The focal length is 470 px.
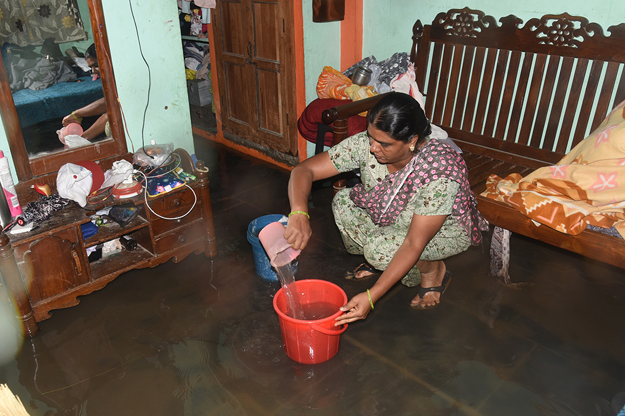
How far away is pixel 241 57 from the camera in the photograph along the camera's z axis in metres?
4.93

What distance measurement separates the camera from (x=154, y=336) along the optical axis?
8.80 ft

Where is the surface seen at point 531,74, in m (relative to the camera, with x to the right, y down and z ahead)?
(1.65, -1.01, 3.50)

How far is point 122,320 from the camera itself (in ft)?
9.21

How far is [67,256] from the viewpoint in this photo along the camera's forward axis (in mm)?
2719

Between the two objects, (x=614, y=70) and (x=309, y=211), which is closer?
(x=614, y=70)

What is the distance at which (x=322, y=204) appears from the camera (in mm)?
4168

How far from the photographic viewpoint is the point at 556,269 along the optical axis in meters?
3.17

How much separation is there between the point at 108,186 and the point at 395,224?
176 centimetres

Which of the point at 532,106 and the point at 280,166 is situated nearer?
the point at 532,106

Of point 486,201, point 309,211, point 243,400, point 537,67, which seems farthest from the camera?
point 309,211

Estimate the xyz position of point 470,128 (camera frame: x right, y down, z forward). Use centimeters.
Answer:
(130, -66, 384)

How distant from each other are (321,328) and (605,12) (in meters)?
2.92

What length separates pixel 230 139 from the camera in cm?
561

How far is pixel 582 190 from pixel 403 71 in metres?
2.03

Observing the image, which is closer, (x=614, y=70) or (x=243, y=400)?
(x=243, y=400)

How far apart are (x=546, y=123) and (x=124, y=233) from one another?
3047mm

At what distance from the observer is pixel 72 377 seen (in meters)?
2.41

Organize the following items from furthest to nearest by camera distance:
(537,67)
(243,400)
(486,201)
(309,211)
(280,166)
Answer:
1. (280,166)
2. (309,211)
3. (537,67)
4. (486,201)
5. (243,400)

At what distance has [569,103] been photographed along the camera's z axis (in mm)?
3319

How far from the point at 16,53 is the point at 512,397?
3.18 metres

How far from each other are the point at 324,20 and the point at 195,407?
11.2ft

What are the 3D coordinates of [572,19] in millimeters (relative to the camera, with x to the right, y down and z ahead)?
(1783, -1291, 3186)
